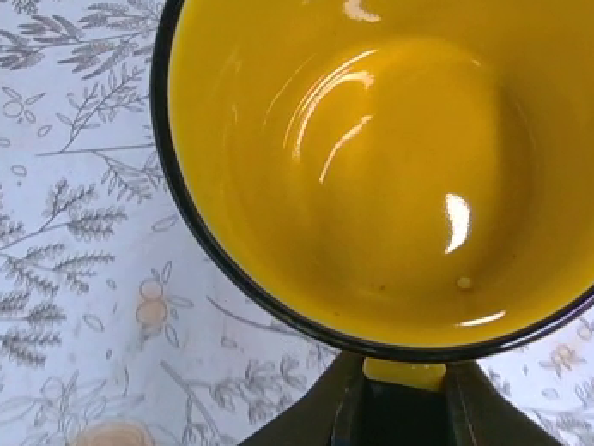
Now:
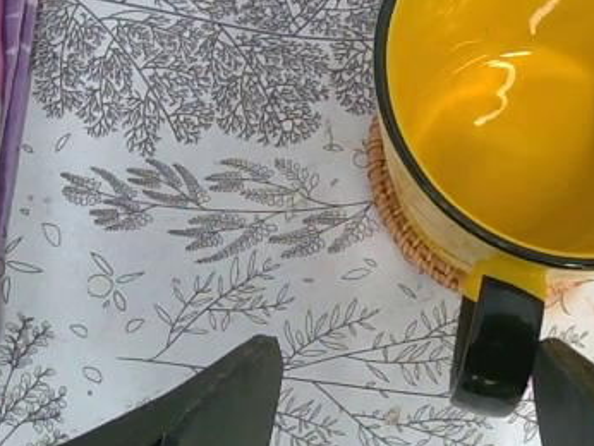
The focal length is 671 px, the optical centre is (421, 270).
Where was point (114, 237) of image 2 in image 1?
[17, 74]
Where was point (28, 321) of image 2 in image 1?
out of view
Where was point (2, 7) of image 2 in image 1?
out of view
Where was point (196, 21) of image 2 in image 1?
out of view
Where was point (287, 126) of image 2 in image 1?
out of view
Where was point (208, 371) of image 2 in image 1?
on the gripper
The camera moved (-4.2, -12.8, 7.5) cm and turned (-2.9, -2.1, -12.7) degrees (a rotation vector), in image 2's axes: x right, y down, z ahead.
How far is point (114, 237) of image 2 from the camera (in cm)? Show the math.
In image 1: (17, 74)
Lens distortion: too large to triangulate
Depth by eye ≈ 22.2 cm
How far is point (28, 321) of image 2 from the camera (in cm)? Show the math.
In image 1: out of view, so can't triangulate
Depth by eye ≈ 21.7 cm
